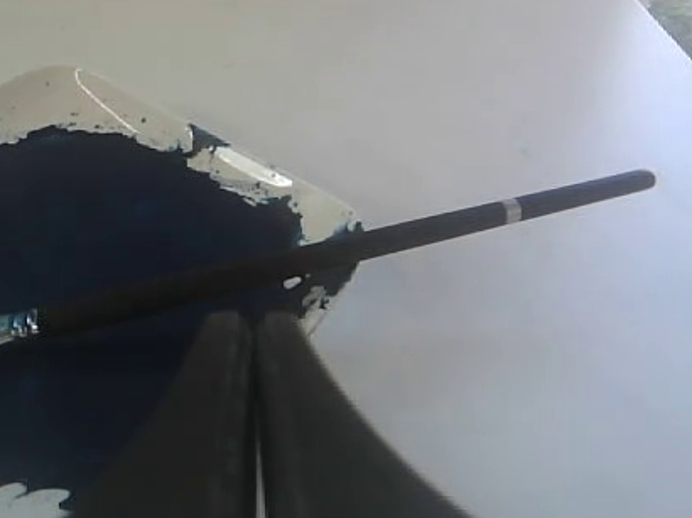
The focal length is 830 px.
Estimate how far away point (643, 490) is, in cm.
27.0
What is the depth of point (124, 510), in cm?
7.4
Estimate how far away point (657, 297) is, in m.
0.34
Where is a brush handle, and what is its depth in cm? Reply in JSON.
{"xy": [112, 306], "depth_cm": 31.5}
